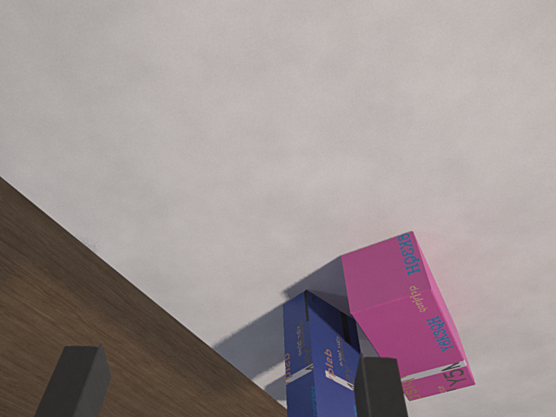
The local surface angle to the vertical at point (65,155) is 90°.
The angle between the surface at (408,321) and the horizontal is 0°.
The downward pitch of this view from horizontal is 48°.
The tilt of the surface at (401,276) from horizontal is 90°.
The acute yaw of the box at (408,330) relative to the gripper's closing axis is 62°.
